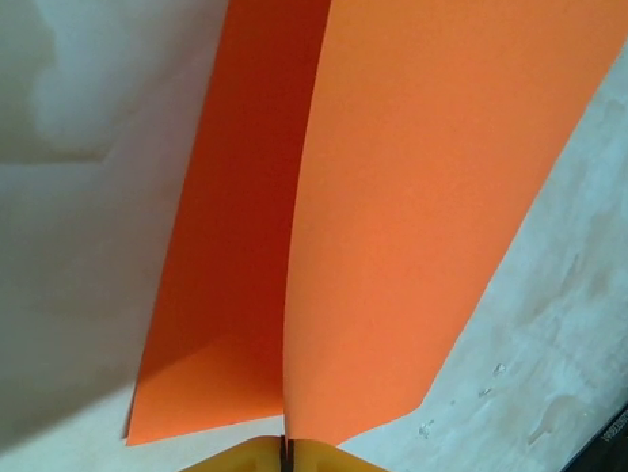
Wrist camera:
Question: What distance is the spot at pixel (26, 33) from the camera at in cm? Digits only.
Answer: 7.1

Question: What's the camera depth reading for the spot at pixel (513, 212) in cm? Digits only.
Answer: 16.0

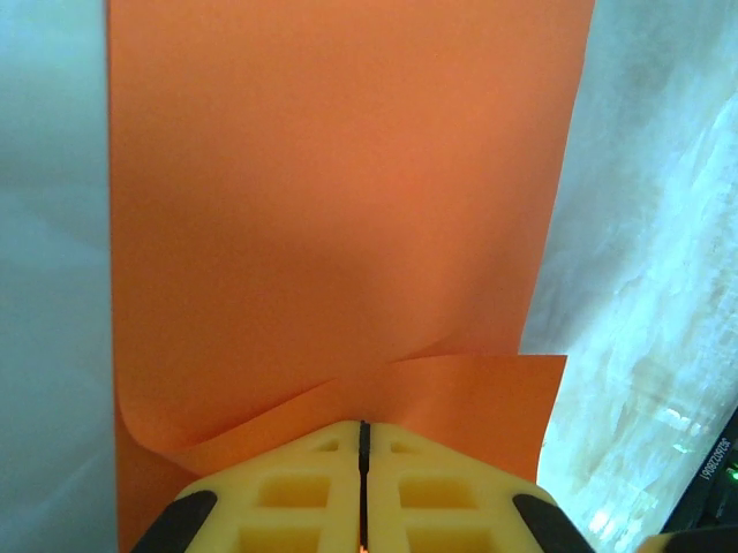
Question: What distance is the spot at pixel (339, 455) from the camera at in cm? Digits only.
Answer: 7.4

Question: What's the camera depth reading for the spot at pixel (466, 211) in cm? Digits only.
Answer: 9.8

